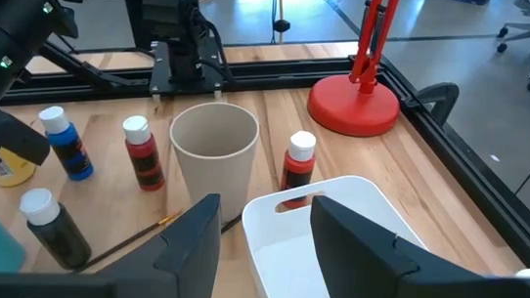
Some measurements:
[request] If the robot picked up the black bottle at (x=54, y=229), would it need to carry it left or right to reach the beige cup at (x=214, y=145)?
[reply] right
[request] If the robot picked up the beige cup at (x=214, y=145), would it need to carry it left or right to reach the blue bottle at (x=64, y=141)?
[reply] left
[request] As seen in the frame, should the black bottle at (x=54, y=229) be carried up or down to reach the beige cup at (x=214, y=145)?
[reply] up
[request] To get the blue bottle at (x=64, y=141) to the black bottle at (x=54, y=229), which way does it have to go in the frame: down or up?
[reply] down
